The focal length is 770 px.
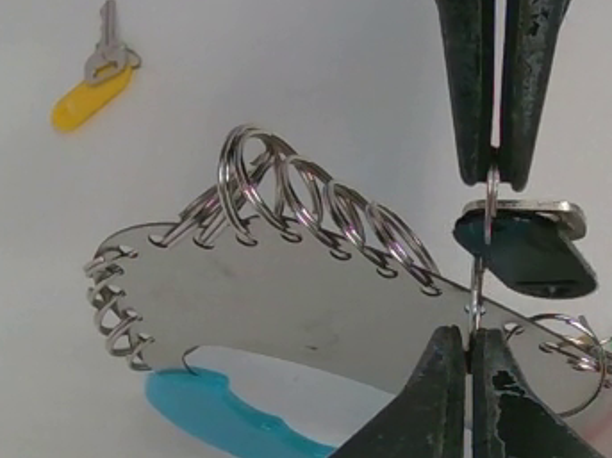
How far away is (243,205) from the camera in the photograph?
150mm

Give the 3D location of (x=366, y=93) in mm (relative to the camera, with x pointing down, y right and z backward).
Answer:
(-57, 27, -329)

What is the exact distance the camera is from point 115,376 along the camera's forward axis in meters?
0.340

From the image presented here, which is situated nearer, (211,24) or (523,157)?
(523,157)

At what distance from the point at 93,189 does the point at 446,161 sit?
173 mm

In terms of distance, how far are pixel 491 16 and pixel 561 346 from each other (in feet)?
0.229

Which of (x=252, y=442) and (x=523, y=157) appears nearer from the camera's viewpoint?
(x=523, y=157)

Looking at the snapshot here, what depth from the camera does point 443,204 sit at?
0.293 meters

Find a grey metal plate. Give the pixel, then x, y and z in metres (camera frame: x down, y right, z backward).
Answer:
[254, 289], at (0.013, -0.010, -0.164)

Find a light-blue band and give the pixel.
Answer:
(227, 421)

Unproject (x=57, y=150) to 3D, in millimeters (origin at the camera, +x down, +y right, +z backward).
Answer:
(-37, -115, -406)

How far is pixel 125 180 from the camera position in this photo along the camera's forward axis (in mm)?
378

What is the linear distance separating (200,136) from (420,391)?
0.273 meters

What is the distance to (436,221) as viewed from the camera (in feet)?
0.958

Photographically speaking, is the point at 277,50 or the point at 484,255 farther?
the point at 277,50

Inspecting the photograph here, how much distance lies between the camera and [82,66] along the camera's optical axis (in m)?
0.420

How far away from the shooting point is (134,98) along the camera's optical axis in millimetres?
394

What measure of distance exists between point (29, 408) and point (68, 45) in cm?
18.6

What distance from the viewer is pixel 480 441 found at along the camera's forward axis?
3.52 inches

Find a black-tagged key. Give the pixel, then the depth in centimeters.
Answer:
(527, 248), 14.5 centimeters
